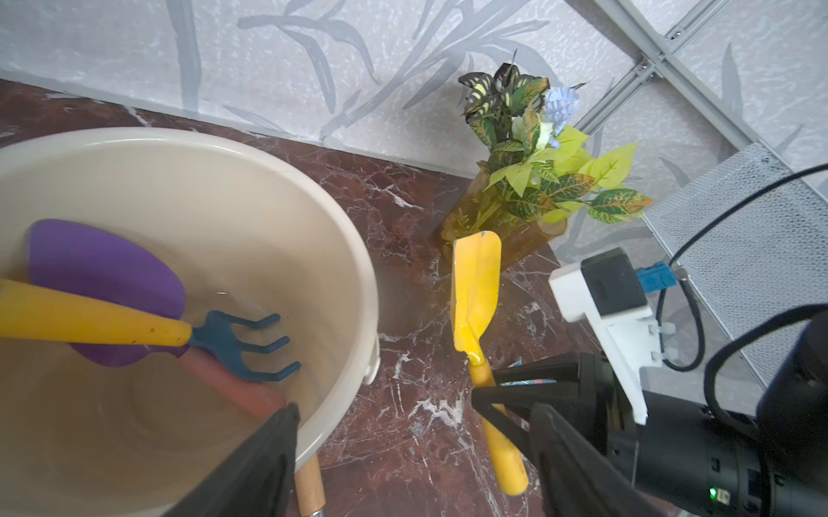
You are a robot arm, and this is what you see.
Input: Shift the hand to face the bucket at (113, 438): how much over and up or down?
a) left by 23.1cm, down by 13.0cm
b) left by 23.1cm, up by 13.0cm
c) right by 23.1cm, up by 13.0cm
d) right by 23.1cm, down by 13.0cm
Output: a)
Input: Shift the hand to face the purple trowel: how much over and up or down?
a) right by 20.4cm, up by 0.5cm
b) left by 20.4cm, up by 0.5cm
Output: b)
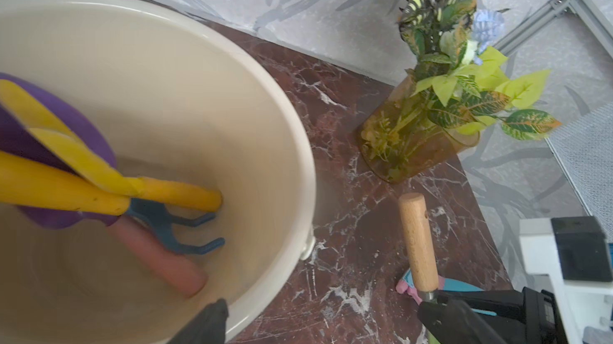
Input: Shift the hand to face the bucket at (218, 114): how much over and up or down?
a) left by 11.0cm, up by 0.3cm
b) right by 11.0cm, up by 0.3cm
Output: a)
